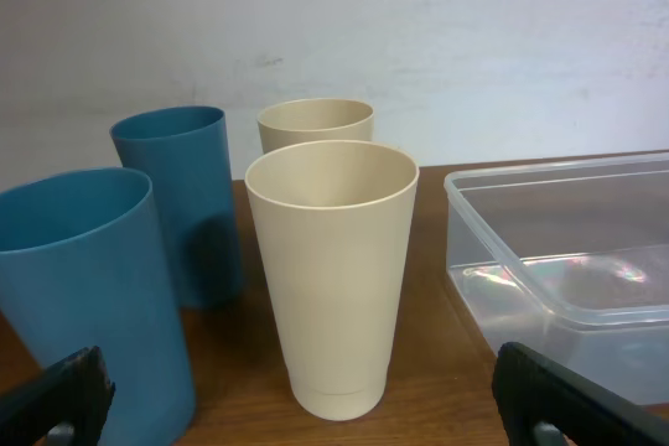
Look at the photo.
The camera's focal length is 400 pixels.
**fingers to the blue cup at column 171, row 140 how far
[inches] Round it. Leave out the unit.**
9

